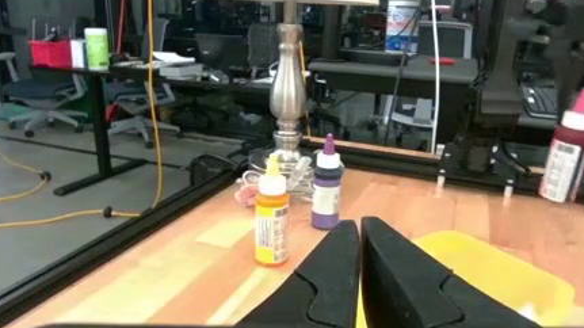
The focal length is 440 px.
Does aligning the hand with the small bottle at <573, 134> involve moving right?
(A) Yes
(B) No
(A)
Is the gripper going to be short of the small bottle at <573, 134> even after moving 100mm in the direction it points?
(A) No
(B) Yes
(B)
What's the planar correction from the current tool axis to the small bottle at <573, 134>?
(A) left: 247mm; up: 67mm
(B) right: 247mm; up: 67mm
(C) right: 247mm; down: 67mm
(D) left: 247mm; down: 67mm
(C)
